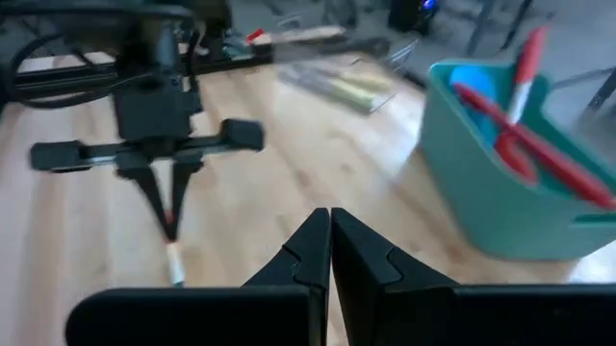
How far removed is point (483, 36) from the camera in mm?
3472

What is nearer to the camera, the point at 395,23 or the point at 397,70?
the point at 397,70

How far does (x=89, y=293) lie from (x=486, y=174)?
15.73 inches

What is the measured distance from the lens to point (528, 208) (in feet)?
0.90

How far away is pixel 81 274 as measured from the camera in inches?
12.08

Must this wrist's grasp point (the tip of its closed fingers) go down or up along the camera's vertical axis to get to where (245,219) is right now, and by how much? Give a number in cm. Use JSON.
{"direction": "down", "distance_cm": 3.8}

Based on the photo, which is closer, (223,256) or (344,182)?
(223,256)

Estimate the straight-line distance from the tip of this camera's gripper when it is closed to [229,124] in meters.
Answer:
0.20

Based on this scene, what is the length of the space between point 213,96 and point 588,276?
1.941 ft

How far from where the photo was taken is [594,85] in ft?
9.38

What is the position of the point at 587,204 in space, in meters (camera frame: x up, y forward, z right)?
(-0.026, 0.252, 0.229)

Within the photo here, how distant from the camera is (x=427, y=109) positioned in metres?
0.44

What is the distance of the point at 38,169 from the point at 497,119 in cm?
45.0

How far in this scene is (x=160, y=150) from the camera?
265mm

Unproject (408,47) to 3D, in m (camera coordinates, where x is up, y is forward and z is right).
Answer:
(0.220, 0.549, 0.181)

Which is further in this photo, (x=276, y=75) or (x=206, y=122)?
(x=276, y=75)

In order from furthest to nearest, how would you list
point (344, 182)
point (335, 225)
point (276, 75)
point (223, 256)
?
point (276, 75)
point (344, 182)
point (223, 256)
point (335, 225)

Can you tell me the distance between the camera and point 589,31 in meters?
3.84

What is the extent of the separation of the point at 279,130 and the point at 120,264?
29.2 cm

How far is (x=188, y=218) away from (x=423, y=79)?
1.762ft

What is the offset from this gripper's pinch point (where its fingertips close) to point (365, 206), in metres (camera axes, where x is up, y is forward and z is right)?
(-0.025, 0.287, 0.065)

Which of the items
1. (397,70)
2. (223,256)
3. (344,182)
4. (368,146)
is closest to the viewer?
(223,256)

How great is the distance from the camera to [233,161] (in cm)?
44.6

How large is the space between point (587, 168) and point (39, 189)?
657 millimetres

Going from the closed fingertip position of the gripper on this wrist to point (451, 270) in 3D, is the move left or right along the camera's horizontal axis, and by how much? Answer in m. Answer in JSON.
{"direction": "right", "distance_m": 0.146}

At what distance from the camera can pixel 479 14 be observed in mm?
3193

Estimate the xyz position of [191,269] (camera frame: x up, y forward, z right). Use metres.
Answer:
(-0.100, 0.318, -0.117)
